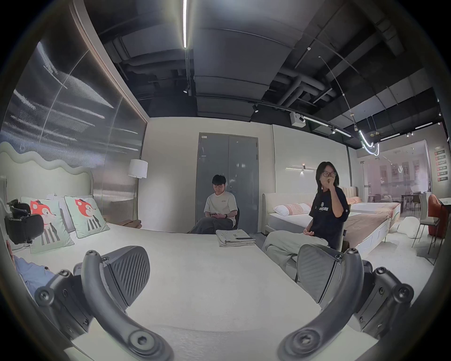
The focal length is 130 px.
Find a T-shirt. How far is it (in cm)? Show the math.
Location: (223, 203)
Opposite edges: (205, 206), (235, 201)
Size in the image = sqrt((235 - 205)**2 + (206 - 201)**2) = 30 px
Physical size ~ 46.0 cm
Distance = focal length * physical size / size in the image = 130 * 46.0 / 30 = 199.3 cm
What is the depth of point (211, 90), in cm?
209.1
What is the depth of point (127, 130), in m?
2.033
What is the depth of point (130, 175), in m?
1.970
